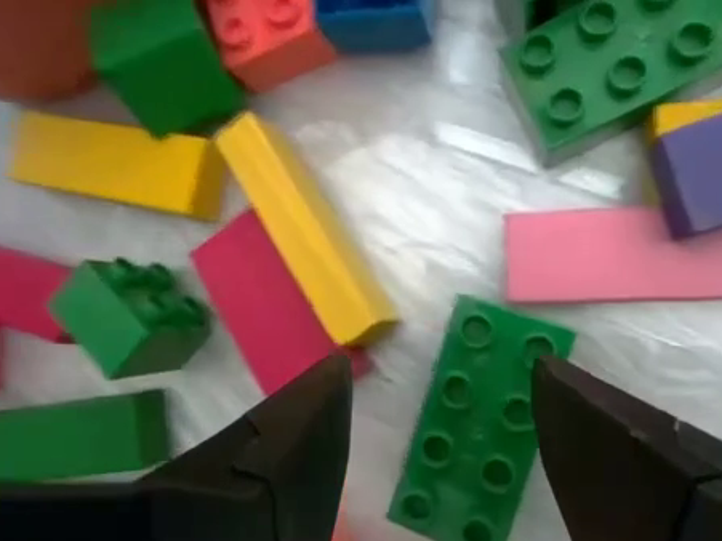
Operator: In the camera view, is neither 'the gripper is left of the green studded block located at 136,325' nor 'the green studded block located at 136,325 is right of the gripper' false?
Robot: no
Operator: Reading the picture like a line of English text, which of the green studded block located at 136,325 or the long green brick located at 457,496 would you reach last?
Robot: the long green brick
Operator: Sliding the yellow long brick located at 346,296 straight sideways in the image until it meets the long green brick located at 457,496, which direction would it travel: right or left?
Robot: right
